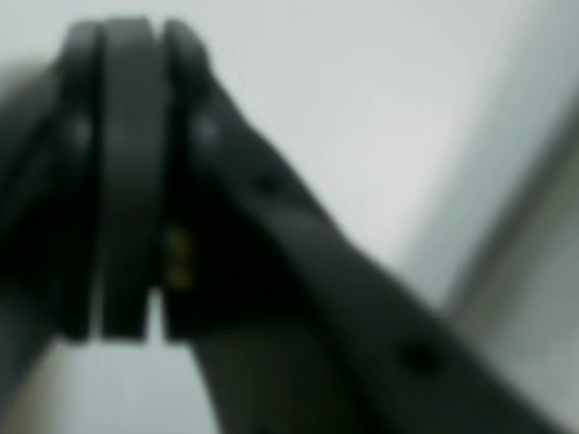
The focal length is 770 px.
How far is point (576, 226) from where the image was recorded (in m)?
0.199

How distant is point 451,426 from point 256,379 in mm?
27

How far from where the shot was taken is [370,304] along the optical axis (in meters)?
0.074

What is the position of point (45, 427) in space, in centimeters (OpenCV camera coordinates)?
(-5.0, 4.3, 15.5)

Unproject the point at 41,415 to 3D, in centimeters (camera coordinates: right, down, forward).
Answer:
(-5.0, 4.0, 15.3)

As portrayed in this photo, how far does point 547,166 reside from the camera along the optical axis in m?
0.199

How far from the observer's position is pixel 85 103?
95 millimetres

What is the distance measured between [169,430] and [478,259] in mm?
84

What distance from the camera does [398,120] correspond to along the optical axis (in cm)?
17.1

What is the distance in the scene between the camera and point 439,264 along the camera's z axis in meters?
0.194

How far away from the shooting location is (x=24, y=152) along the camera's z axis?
0.087 metres

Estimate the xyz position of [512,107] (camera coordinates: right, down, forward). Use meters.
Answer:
(0.049, -0.026, 0.187)

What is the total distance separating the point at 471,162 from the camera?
7.36 inches

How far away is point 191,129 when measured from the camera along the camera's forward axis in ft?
0.312
